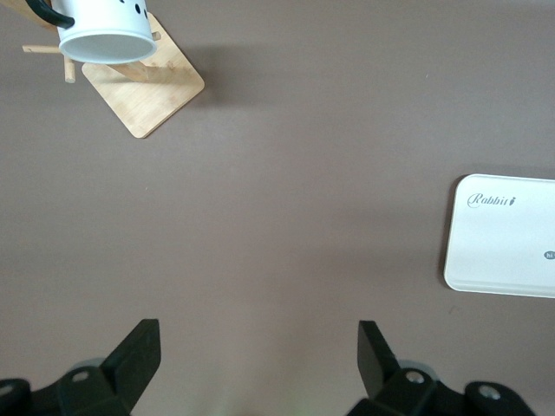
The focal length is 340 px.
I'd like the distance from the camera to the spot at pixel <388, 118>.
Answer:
601 mm
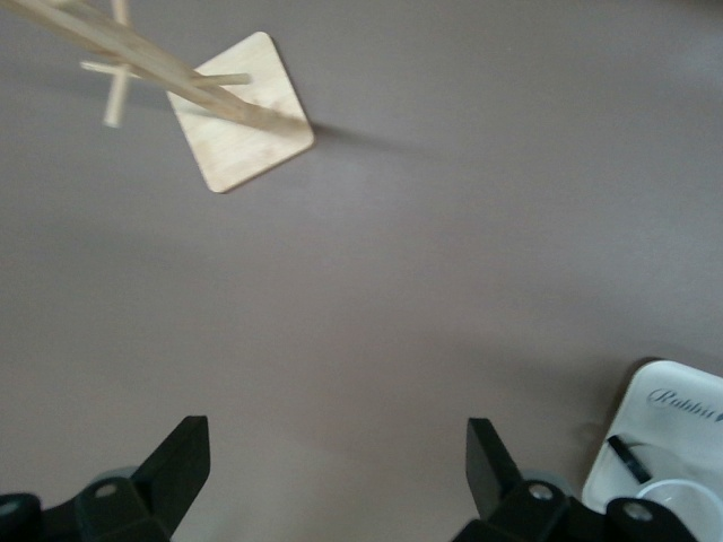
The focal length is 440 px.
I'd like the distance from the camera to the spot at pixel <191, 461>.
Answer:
136 mm
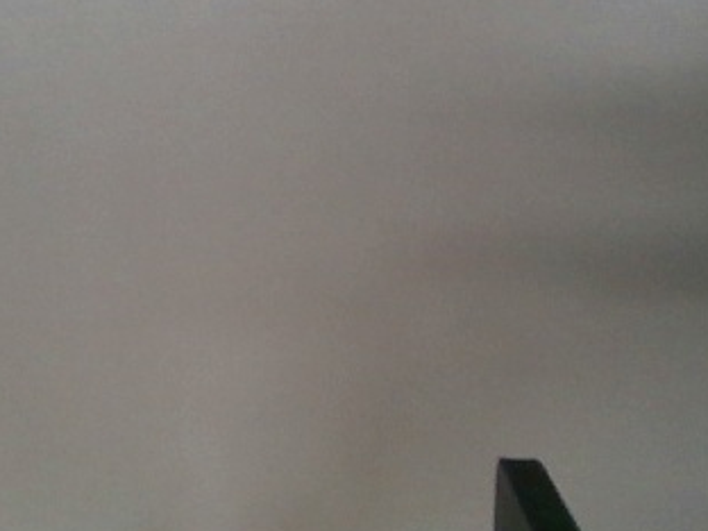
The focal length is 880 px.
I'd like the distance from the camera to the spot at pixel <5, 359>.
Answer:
671 mm
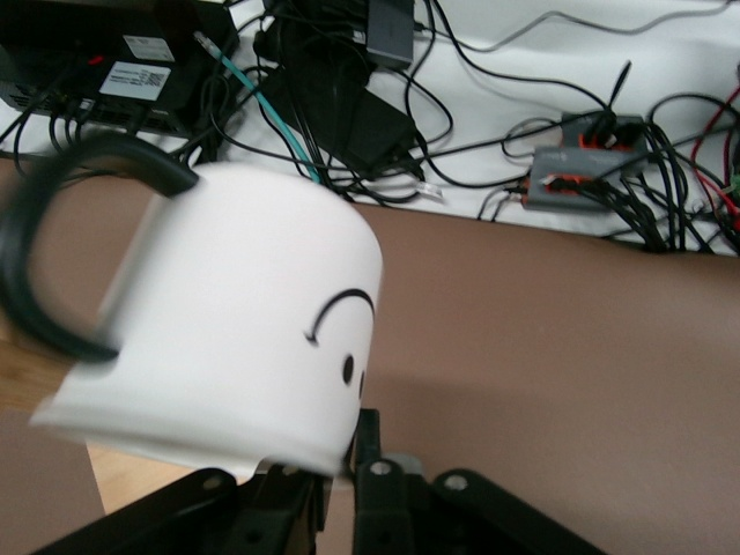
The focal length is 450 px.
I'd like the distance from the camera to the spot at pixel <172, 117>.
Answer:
524 mm
